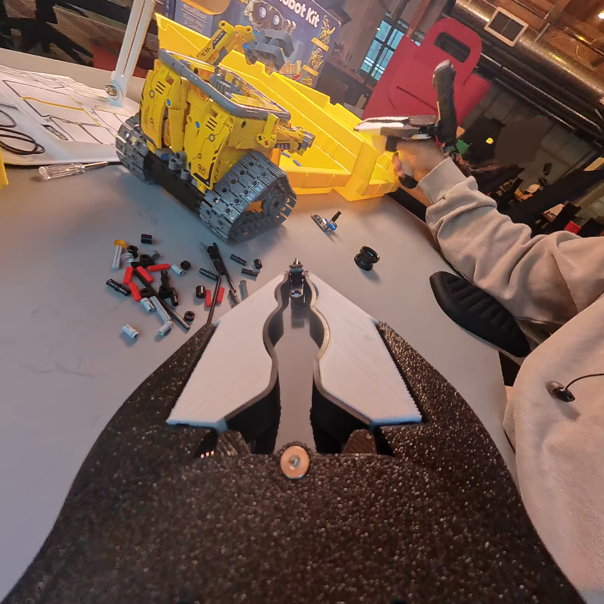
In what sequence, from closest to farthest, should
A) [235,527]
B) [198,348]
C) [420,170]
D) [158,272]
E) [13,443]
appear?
[235,527]
[198,348]
[13,443]
[158,272]
[420,170]

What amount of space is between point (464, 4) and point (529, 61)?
5.369ft

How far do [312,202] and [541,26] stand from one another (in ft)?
24.187

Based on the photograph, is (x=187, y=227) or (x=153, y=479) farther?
(x=187, y=227)

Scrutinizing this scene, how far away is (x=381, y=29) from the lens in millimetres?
4117

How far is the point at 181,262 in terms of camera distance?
0.711 ft

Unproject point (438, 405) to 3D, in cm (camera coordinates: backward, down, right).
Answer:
(-6.8, 2.8, 3.6)

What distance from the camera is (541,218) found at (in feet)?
13.003

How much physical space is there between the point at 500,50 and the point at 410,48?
6.563m

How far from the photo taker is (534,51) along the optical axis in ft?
14.878

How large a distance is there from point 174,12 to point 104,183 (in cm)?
41.6

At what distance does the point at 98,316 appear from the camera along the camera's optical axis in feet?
0.540

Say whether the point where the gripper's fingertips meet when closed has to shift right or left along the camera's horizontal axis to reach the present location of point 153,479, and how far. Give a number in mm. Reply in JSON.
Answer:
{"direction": "left", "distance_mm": 31}

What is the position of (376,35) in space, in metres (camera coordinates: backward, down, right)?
(-4.150, -4.371, 1.224)

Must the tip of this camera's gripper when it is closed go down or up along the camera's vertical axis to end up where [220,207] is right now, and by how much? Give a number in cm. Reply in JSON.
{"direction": "up", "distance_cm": 7.5}

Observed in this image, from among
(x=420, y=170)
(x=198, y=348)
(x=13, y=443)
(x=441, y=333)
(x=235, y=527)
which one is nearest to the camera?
(x=235, y=527)

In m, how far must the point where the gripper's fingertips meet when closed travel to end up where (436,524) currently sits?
0.123

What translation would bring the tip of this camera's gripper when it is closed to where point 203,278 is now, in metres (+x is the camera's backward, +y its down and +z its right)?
(-0.071, -0.006, -0.087)

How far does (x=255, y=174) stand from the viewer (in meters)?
0.241

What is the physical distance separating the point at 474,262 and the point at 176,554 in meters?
0.584

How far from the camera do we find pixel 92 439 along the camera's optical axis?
12.6 cm

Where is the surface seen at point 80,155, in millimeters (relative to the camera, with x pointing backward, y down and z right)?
(-245, -142, -214)

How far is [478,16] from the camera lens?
4753mm

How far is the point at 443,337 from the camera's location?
0.337 meters

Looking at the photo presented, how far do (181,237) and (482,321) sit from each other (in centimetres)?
41.6

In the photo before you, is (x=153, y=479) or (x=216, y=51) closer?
(x=153, y=479)

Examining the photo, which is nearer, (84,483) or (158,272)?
(84,483)
